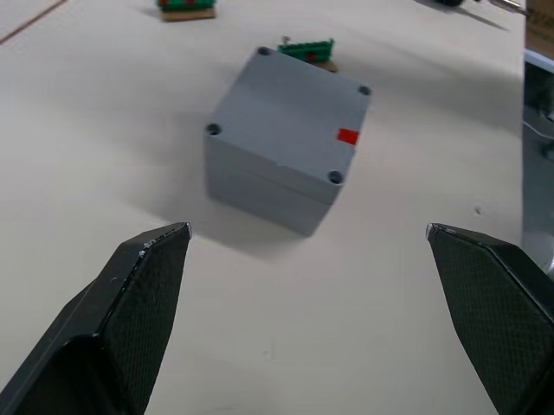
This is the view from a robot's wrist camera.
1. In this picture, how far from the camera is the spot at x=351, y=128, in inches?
The spot at x=351, y=128 sits about 7.1 in away.
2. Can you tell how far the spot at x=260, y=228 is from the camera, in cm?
Roughly 20.4 cm.
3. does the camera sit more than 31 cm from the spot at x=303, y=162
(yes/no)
No.
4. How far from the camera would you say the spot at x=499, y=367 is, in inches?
It's about 2.7 in away.
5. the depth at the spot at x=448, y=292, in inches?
Somewhere near 3.6 in.
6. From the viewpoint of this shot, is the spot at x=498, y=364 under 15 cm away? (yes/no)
Yes.
